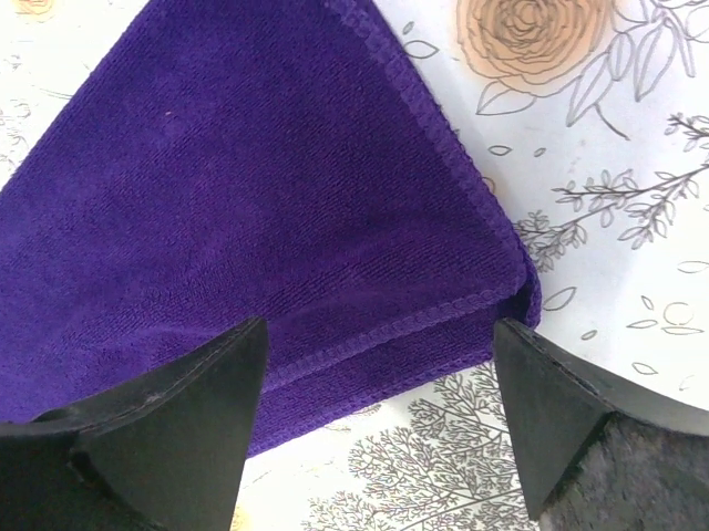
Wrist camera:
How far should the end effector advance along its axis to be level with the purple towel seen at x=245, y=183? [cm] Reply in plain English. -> About 4.7cm, forward only.
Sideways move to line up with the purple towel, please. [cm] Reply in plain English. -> Maybe 4.7cm to the left.
